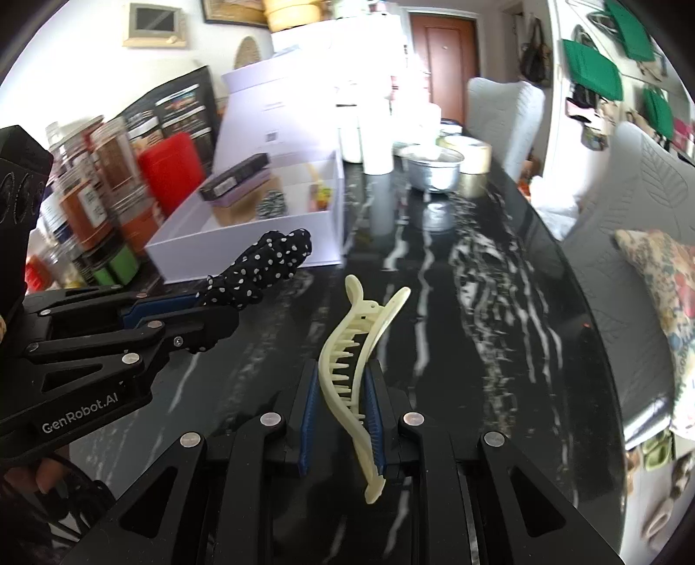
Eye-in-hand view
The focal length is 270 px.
Is it the spot at pixel (220,473) or the spot at pixel (241,197) that's closer to the camera? The spot at pixel (220,473)
What's the camera depth reading for the white cylindrical containers seen at (369,144)? 38.1 centimetres
Is the spot at pixel (551,257) at less than 50 centimetres from the camera? Yes
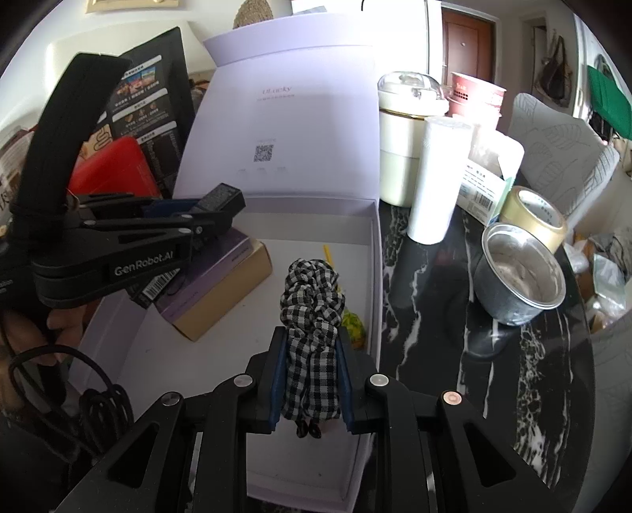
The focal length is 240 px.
What's the camera depth reading for the spot at pixel (142,313)? 20.1 centimetres
Is the spot at pixel (238,77) at less than 10 centimetres from the camera? No
